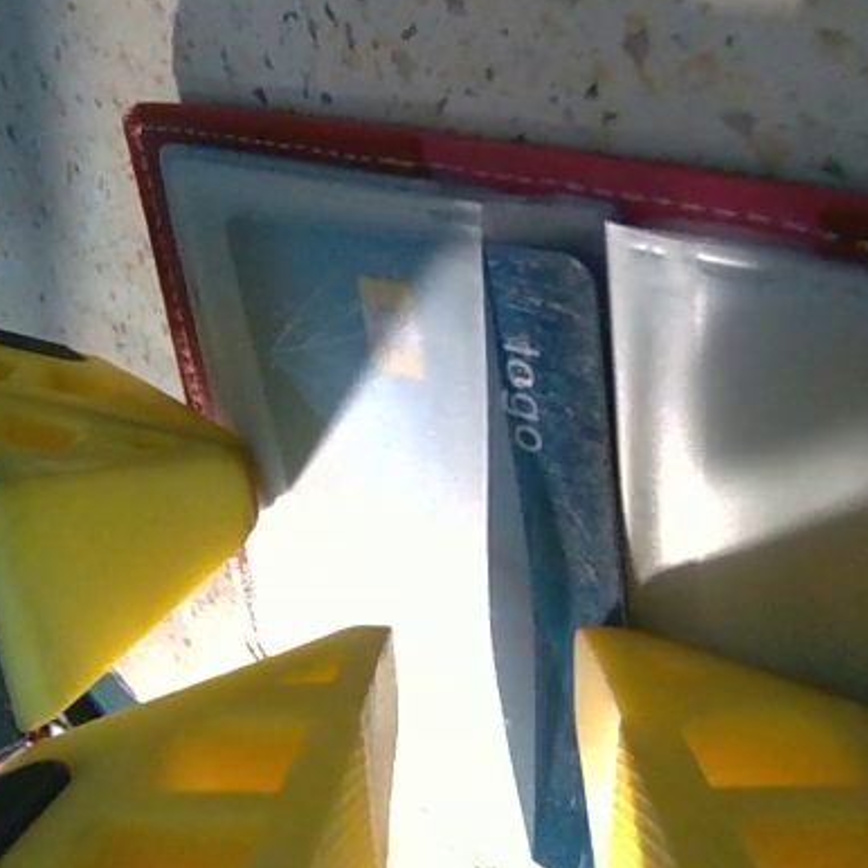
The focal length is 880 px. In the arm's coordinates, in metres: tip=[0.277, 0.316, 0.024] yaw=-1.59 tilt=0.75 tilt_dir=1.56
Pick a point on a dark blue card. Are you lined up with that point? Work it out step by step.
Dark blue card: pixel (552, 448)
Going straight down, the gripper lands at: (537, 628)
Offset right in the image ≈ 0.002 m
Offset up in the image ≈ 0.024 m
Image right, in the arm's axes = (cos(yaw), sin(yaw)) = (cos(-1.59), sin(-1.59)) = (-0.019, -1.000)
Image up, in the arm's axes = (-sin(yaw), cos(yaw)) = (1.000, -0.019)
Move = offset right * image right + offset up * image up = 0.002 * (-0.019, -1.000) + 0.024 * (1.000, -0.019) = (0.024, -0.002) m
Target = tip + move = (0.277, 0.316) + (0.024, -0.002) = (0.301, 0.314) m
Length of the move = sqrt(0.024^2 + (-0.002)^2) = 0.024 m
Lined up (within 0.02 m)? 0.024 >= 0.02, so no
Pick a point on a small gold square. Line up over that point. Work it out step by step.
Small gold square: pixel (392, 329)
Going straight down, the gripper lands at: (537, 628)
Offset right in the image ≈ -0.023 m
Offset up in the image ≈ 0.030 m
Image right, in the arm's axes = (cos(yaw), sin(yaw)) = (cos(-1.59), sin(-1.59)) = (-0.019, -1.000)
Image up, in the arm's axes = (-sin(yaw), cos(yaw)) = (1.000, -0.019)
Move = offset right * image right + offset up * image up = -0.023 * (-0.019, -1.000) + 0.030 * (1.000, -0.019) = (0.030, 0.022) m
Target = tip + move = (0.277, 0.316) + (0.030, 0.022) = (0.307, 0.338) m
Length of the move = sqrt(0.030^2 + 0.022^2) = 0.037 m
Already lined up (within 0.02 m)? 0.037 >= 0.02, so no
